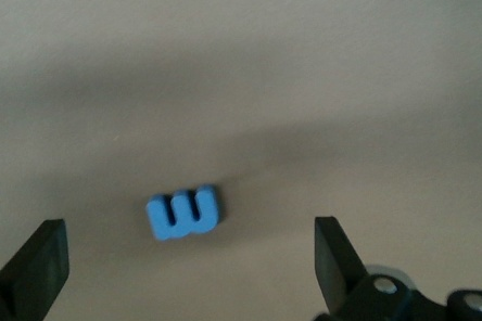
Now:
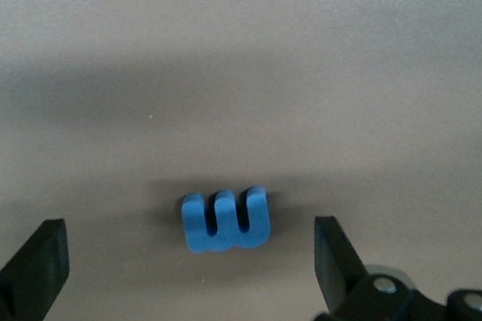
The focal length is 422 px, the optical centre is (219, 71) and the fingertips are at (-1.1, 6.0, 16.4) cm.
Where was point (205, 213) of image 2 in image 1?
[165, 209]
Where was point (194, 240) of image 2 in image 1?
[159, 230]
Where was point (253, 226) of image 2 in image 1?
[204, 215]
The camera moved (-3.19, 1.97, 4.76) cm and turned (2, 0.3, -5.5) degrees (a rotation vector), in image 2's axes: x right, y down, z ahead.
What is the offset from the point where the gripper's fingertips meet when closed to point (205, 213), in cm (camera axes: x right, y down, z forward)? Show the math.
Same point in image 1: (165, 209)
Lens distortion: small
With the camera's turn undone = (165, 209) rotated by (-2, -0.3, 5.5) degrees = (148, 220)
Parallax in x = 148 - 205 = -57 px
Pixels from centre = 148 - 219 = -71 px
Depth = (focal length * move right - pixels from centre * move ahead) / parallax = (422 * (-3.19) - (-71) * 4.76) / (-57) = (-1346.18 - (-337.96)) / (-57) = -1008.22 / (-57) = 17.7 cm
Right of the camera = (x - centre x) * depth / focal length = (205 - 219) * 17.7 / 422 = -0.6 cm
Down from the camera = (y - centre y) * depth / focal length = (213 - 71) * 17.7 / 422 = 6.0 cm
From the fingertips = (right, down, depth) - fingertips = (-0.6, 6.0, 17.7) - (-1.1, 6.0, 16.4) = (0.5, 0.0, 1.3) cm
Between the fingers? maybe
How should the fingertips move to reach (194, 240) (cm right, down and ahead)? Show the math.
Same point in image 1: (159, 230)
Lens distortion: small
With the camera's turn undone = (159, 230) rotated by (-2, -0.3, 5.5) degrees = (140, 240)
Parallax in x = 140 - 194 = -54 px
Pixels from centre = 140 - 219 = -79 px
Depth = (focal length * move right - pixels from centre * move ahead) / parallax = (422 * (-3.19) - (-79) * 4.76) / (-54) = (-1346.18 - (-376.04)) / (-54) = -970.14 / (-54) = 18.0 cm
Right of the camera = (x - centre x) * depth / focal length = (194 - 219) * 18.0 / 422 = -1.1 cm
Down from the camera = (y - centre y) * depth / focal length = (240 - 71) * 18.0 / 422 = 7.2 cm
From the fingertips = (right, down, depth) - fingertips = (-1.1, 7.2, 18.0) - (-1.1, 6.0, 16.4) = (0.0, 1.2, 1.6) cm
Between the fingers? maybe
